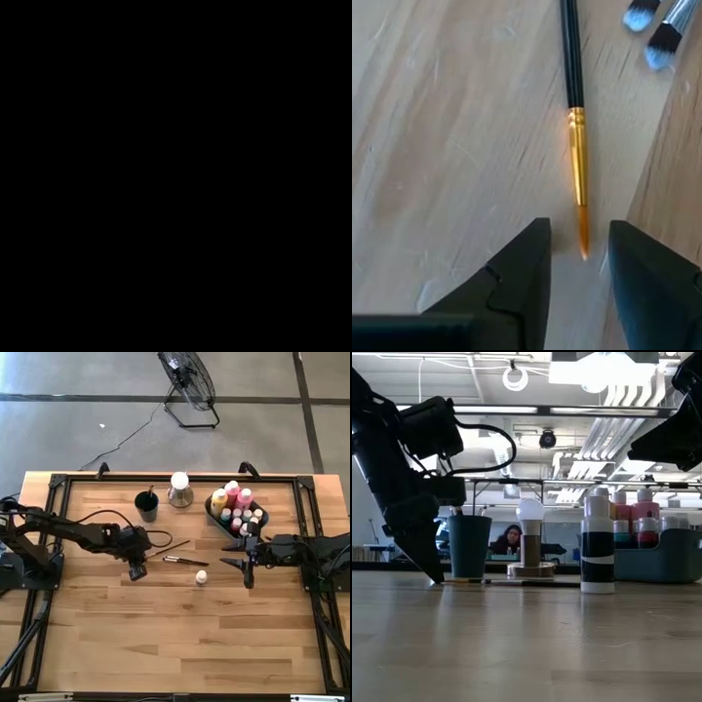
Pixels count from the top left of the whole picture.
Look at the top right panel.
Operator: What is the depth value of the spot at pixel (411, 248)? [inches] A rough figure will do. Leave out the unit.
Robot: 4
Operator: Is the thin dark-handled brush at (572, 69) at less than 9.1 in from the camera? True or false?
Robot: true
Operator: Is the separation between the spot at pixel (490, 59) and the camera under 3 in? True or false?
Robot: false
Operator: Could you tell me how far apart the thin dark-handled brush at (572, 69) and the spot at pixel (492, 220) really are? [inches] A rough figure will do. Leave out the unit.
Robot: 2
